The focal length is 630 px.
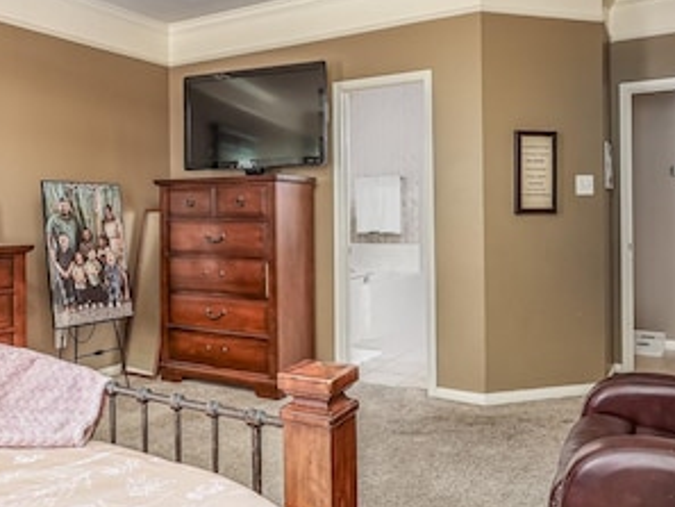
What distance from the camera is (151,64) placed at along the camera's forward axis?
4.80 meters

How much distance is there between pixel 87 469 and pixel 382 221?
512 cm

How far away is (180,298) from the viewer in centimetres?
430

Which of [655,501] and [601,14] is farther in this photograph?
[601,14]

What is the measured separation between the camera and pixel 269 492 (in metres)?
2.61

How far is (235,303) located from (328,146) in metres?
1.23

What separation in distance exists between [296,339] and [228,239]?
79cm

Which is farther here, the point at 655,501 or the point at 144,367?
the point at 144,367

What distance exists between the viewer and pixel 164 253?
4335 millimetres

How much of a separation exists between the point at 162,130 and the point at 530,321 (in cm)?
309

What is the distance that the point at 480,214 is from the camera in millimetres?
3898

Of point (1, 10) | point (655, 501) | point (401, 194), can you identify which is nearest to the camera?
point (655, 501)

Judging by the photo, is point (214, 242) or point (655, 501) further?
point (214, 242)

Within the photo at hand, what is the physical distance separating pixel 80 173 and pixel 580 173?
333 cm

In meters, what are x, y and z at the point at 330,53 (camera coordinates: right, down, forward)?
(-0.05, -1.40, 4.31)

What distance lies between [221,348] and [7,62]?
224cm

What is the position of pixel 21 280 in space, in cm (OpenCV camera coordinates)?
(-174, 14, 344)

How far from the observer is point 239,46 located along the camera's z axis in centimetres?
461

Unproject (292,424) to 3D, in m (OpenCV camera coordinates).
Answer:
(-0.09, 0.31, 1.19)

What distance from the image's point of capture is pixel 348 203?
4352 millimetres

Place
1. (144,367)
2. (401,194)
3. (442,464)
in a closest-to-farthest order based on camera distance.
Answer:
(442,464) → (144,367) → (401,194)

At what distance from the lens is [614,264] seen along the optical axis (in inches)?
173

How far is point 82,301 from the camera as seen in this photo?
13.2 ft
